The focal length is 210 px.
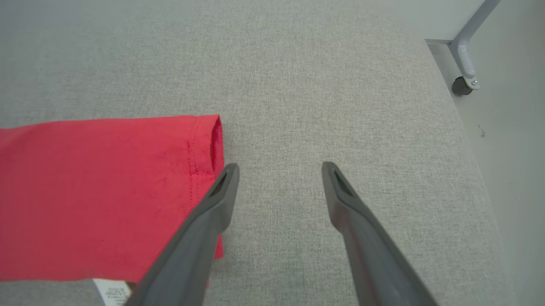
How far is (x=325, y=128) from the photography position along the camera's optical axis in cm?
19.9

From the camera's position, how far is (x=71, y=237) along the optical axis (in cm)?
13.8

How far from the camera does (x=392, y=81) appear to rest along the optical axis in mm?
234

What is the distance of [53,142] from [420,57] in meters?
0.393

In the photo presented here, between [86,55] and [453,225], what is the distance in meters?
0.397

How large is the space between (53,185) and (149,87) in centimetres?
11.5

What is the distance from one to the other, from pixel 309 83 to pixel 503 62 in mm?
937

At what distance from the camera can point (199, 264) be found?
0.064 meters

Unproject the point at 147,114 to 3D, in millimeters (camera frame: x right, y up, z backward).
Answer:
(-117, 36, -195)

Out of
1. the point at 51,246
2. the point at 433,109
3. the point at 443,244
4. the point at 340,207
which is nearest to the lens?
the point at 340,207

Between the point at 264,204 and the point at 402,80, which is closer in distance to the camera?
the point at 264,204

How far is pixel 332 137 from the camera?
196 millimetres

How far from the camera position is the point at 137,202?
0.147m

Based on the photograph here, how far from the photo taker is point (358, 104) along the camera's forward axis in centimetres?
21.4

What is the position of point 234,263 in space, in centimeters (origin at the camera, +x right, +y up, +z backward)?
(-2.8, -8.2, -15.3)

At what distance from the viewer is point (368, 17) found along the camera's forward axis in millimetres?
285

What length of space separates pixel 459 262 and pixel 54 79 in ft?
1.351

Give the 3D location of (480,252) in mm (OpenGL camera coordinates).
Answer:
(169, -81, -162)

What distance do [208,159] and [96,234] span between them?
92 mm

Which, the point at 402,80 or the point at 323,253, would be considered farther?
the point at 402,80

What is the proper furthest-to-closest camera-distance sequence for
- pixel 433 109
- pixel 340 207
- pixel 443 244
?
pixel 433 109
pixel 443 244
pixel 340 207

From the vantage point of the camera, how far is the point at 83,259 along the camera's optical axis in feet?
0.444

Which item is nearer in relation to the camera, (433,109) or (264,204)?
(264,204)
